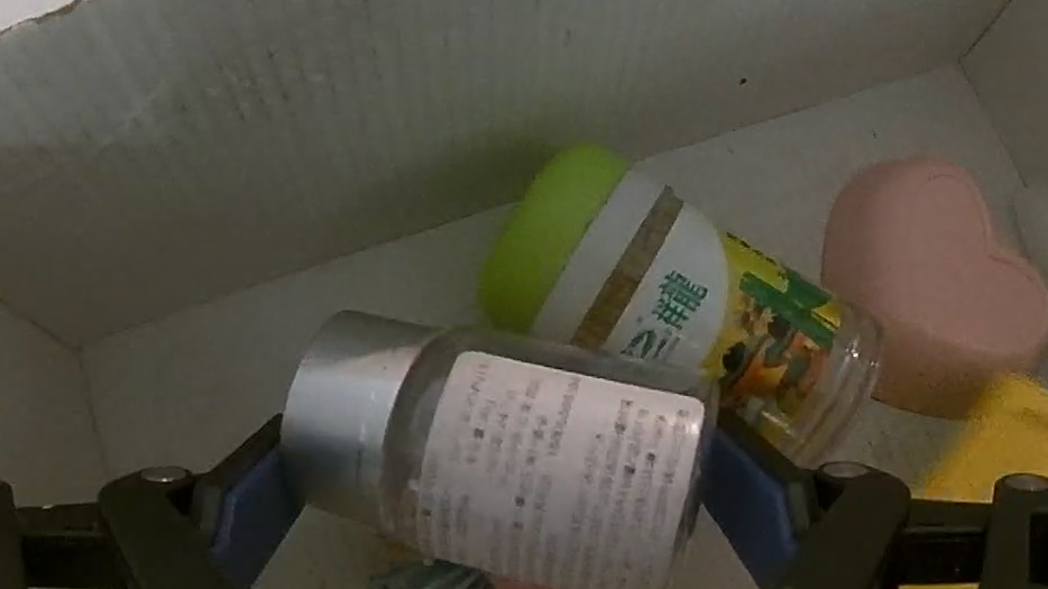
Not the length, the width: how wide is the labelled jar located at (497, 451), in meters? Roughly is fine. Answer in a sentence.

The true width of the labelled jar located at (497, 451) is 0.04 meters.

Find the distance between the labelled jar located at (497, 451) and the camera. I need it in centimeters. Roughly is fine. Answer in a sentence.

Measured from the camera, the labelled jar located at (497, 451) is 12 centimeters away.

